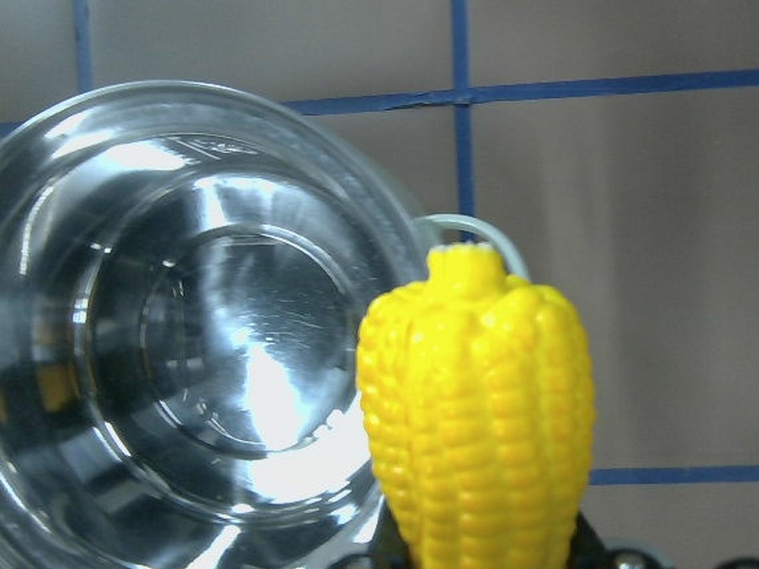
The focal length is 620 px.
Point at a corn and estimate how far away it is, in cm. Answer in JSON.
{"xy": [473, 363], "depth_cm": 11.5}
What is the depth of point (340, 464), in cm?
34.3
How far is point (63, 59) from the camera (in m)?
0.39
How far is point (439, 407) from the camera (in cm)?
11.5
